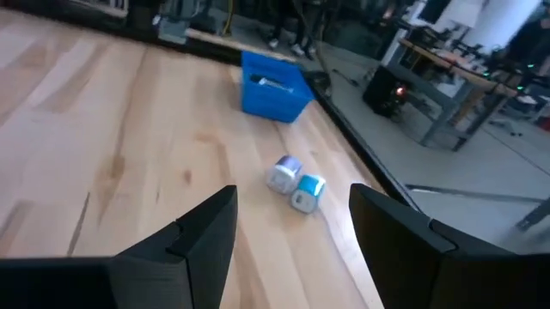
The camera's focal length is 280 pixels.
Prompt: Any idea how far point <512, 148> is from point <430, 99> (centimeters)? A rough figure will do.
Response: 182cm

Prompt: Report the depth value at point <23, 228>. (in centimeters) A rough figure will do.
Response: 20cm

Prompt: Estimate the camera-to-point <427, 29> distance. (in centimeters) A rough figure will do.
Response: 339cm

